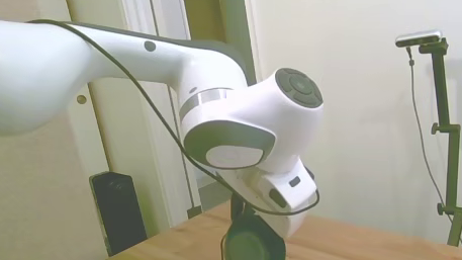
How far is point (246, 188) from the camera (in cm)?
64.4
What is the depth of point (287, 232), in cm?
61.8
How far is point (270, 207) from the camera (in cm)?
62.4
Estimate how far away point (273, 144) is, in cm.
49.8
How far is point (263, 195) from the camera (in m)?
0.626
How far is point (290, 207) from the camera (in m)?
0.569
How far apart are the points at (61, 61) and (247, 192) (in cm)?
33.8
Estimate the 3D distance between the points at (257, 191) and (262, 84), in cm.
20.8
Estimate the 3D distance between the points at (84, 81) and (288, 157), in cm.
26.1
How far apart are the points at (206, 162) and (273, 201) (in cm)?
14.4
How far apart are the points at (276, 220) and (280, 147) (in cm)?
15.8
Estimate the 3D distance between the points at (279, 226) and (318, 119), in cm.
20.5
